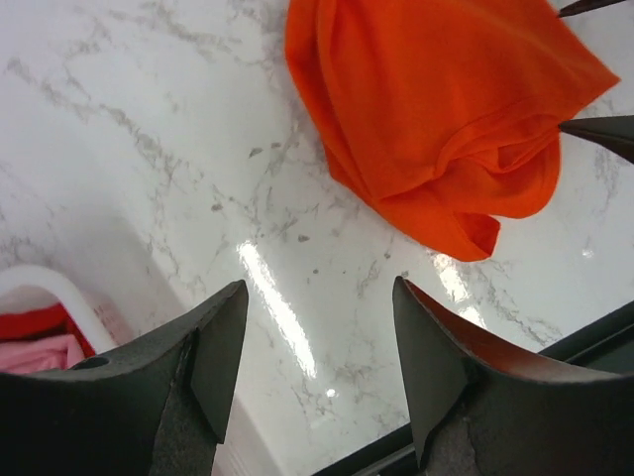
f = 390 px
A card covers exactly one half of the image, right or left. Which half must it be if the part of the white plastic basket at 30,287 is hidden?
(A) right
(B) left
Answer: (B)
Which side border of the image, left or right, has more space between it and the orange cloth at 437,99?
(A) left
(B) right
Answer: (A)
